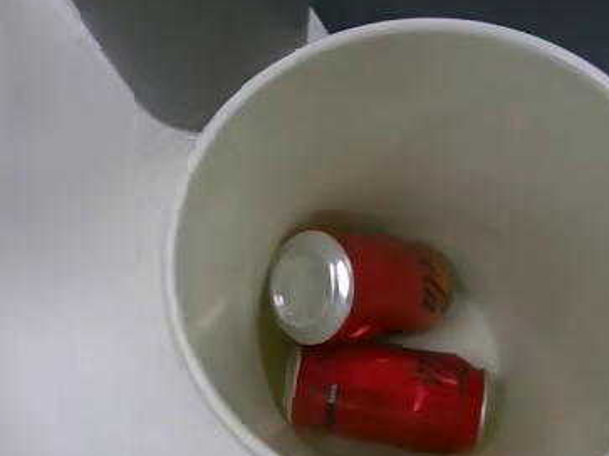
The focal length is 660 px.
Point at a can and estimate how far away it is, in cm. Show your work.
Location: (311, 289)
Edges: (360, 233), (360, 339)
Size in the image = 339 - 233 = 106 px
True size ≈ 6.5 cm
Depth = focal length * true size / size in the image = 660 * 6.5 / 106 = 40.5 cm
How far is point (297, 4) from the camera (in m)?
0.466
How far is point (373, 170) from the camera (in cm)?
36.9
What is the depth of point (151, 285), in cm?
52.7
